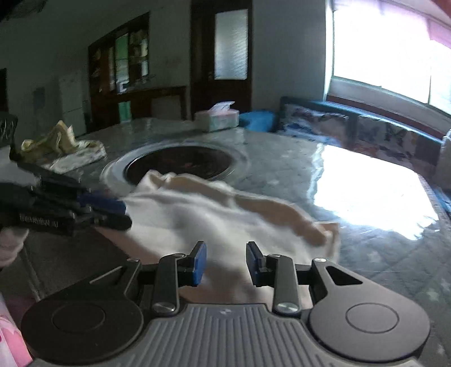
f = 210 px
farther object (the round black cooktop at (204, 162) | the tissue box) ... the tissue box
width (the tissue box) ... 61mm
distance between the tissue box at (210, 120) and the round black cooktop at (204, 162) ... 245mm
